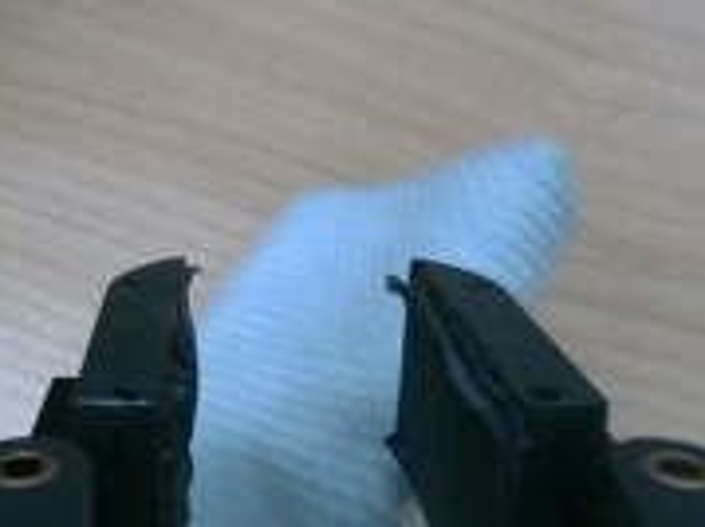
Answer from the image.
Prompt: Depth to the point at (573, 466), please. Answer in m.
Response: Looks like 0.076 m.

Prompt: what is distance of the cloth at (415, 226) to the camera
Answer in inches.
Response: I'd say 7.4 in.

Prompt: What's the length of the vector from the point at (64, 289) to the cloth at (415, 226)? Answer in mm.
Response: Just about 77 mm.

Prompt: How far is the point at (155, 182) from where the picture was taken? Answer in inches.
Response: Approximately 7.8 in.

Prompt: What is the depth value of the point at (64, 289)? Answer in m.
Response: It's about 0.179 m away.

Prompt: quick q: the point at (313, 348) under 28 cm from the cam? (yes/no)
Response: Yes

